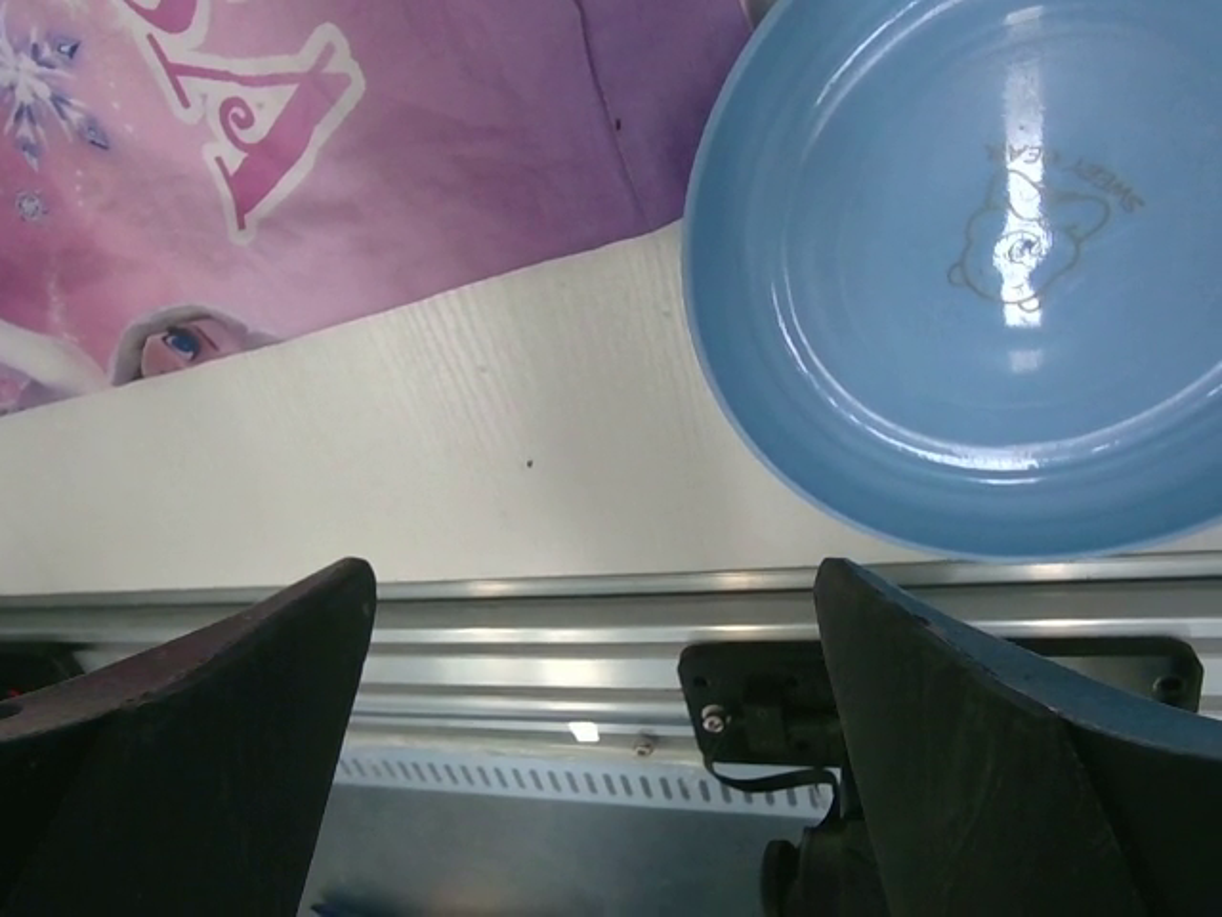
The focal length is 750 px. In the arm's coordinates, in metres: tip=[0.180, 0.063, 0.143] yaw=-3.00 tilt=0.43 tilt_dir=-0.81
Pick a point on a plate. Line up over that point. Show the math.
Plate: pixel (951, 220)
Where the gripper would land: (695, 336)
Error right in the picture: about 0.074 m
Error up in the picture: about 0.046 m
Picture right, in the arm's axes = (cos(yaw), sin(yaw)) = (cos(-3.00), sin(-3.00)) = (-0.990, -0.141)
Picture up, in the arm's axes = (-sin(yaw), cos(yaw)) = (0.141, -0.990)
Move = error right * picture right + error up * picture up = 0.074 * (-0.990, -0.141) + 0.046 * (0.141, -0.990) = (-0.067, -0.056) m
Target = tip + move = (0.180, 0.063) + (-0.067, -0.056) = (0.113, 0.007) m
Length of the move = sqrt((-0.067)^2 + (-0.056)^2) = 0.087 m
Lined up to begin with (within 0.02 m)? 0.087 >= 0.02, so no
